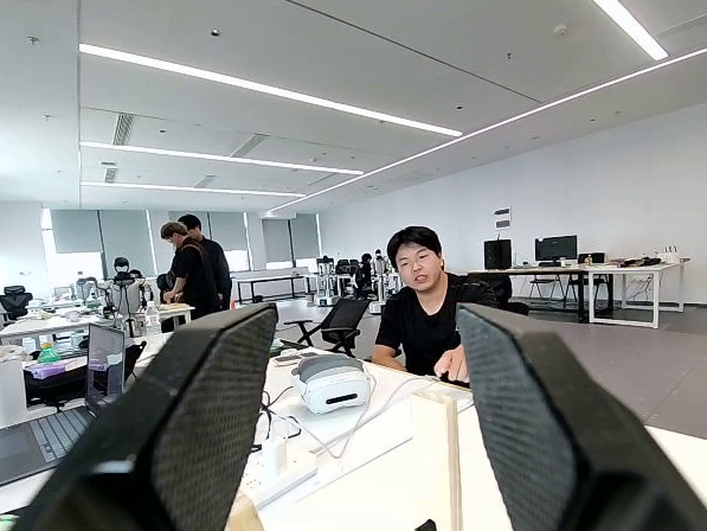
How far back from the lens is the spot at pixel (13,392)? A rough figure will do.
about 0.91 meters
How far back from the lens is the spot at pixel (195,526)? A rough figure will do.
about 0.06 meters
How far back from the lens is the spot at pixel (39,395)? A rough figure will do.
about 1.02 meters
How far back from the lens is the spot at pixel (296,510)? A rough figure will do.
about 0.49 meters
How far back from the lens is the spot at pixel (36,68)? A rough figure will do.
about 2.87 meters
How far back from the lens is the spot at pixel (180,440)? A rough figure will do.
about 0.06 meters
